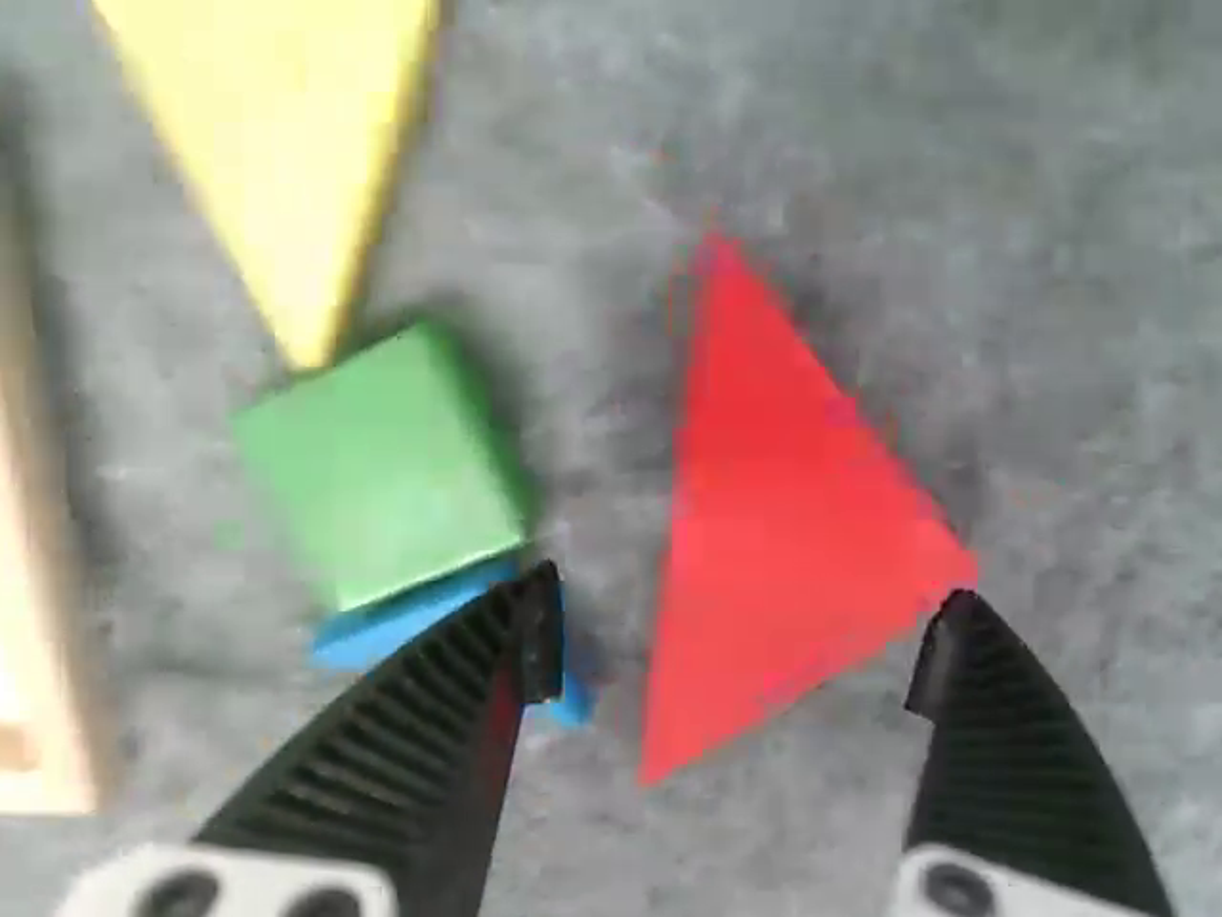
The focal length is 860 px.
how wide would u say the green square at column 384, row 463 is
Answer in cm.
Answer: 3.6 cm
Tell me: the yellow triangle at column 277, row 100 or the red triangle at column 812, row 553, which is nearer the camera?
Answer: the yellow triangle
